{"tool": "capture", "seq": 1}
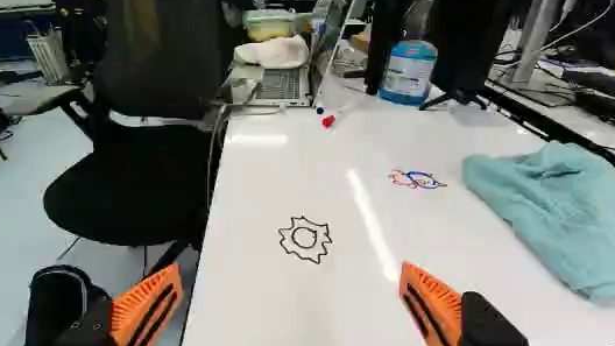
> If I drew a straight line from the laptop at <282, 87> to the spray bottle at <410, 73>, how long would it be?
The distance is about 30.1 cm.
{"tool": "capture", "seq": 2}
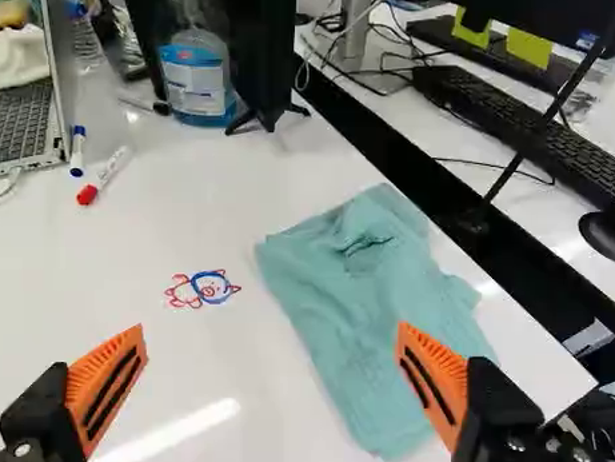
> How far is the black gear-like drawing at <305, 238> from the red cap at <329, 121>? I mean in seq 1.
Just about 31.9 cm.
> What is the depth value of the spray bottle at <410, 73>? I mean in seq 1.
61.4 cm, roughly.
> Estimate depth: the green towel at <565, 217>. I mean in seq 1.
It's about 32.0 cm away.
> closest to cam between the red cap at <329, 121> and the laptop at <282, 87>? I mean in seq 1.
The red cap is nearer the lens.
